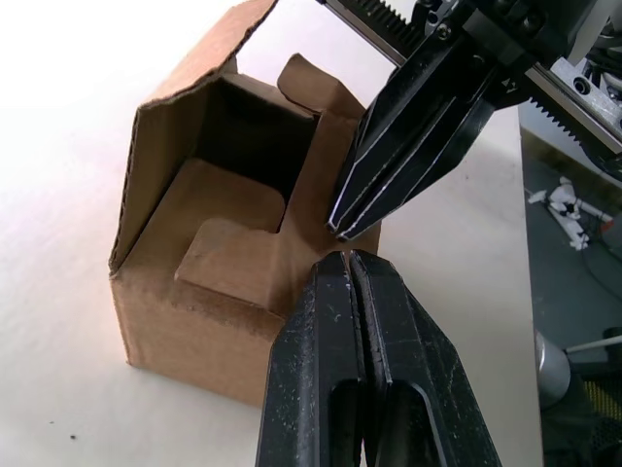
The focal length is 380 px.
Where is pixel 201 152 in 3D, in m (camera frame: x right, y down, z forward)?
(-0.039, -0.028, 0.137)

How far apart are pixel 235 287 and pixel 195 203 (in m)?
0.026

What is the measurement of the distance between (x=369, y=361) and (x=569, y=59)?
0.381 feet

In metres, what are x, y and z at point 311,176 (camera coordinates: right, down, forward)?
(0.000, -0.016, 0.115)

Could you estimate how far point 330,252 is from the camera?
0.343ft

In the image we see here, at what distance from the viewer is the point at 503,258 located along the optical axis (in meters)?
0.240

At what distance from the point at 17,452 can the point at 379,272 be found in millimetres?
117

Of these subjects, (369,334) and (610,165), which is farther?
(610,165)

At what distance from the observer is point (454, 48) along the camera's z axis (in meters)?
0.114

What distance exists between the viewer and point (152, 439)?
0.121m

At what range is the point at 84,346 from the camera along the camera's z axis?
0.424 ft

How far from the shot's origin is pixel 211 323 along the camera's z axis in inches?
3.69

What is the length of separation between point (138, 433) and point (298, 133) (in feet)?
0.369

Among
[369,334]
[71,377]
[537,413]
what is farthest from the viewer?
[537,413]

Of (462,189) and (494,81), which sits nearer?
(494,81)

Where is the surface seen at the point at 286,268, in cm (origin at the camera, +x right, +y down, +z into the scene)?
(-0.6, 0.9, 9.8)

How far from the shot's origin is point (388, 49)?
143mm

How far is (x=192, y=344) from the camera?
106 millimetres

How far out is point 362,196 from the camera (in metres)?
0.107

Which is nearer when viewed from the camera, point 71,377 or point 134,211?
point 134,211

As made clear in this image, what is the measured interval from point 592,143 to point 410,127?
0.061 m

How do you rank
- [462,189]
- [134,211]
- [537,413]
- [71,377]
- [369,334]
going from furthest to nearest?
[462,189]
[537,413]
[71,377]
[134,211]
[369,334]
